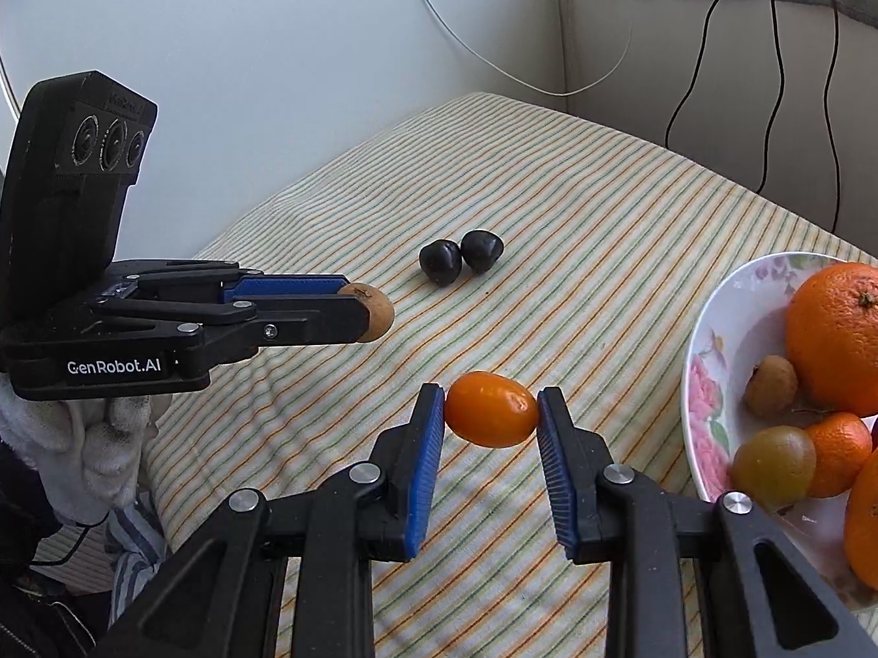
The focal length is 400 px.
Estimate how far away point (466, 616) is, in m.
0.116
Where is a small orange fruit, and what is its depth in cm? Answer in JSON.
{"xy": [492, 409], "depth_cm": 11.2}
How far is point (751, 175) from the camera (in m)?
0.373
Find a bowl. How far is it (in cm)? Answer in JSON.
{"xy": [711, 354], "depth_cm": 14.9}
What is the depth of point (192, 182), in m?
0.291
